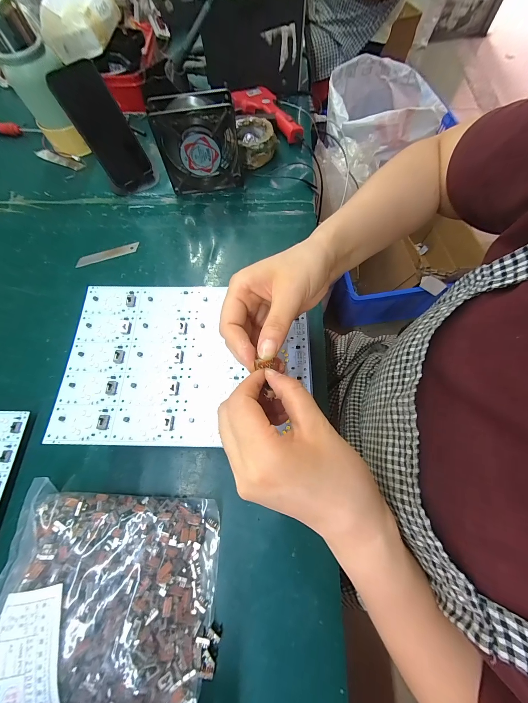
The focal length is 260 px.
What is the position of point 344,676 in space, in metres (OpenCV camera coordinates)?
(0.072, 0.291, 0.236)

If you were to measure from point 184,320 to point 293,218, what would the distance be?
276mm

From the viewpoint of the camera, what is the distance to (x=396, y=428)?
19.3 centimetres

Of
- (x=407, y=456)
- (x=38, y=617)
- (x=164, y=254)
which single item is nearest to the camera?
(x=407, y=456)

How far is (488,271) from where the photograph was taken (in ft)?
0.630

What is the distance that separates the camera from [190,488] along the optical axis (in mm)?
295

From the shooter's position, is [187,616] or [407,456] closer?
[407,456]

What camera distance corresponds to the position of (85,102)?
1.285ft

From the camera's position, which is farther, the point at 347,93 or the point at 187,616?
the point at 347,93

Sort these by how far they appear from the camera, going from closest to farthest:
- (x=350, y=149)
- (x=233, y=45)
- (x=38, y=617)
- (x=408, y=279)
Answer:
(x=38, y=617) → (x=233, y=45) → (x=350, y=149) → (x=408, y=279)

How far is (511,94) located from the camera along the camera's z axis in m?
1.782

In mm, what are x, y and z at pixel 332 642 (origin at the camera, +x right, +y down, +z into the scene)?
(63, 268, 243)

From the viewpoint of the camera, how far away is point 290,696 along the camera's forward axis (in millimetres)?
233

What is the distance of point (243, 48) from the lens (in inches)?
19.12

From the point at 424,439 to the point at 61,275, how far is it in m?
0.511

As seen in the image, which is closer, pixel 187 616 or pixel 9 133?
pixel 187 616

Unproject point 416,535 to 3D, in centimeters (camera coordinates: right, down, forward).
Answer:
(9.7, 11.7, 16.7)

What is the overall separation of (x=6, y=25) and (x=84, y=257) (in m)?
0.314

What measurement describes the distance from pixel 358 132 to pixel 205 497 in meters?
1.134

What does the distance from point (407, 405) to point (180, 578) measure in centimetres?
26.7

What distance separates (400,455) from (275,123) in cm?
58.7

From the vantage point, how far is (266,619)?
0.251m

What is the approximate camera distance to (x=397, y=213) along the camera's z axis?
0.847 feet
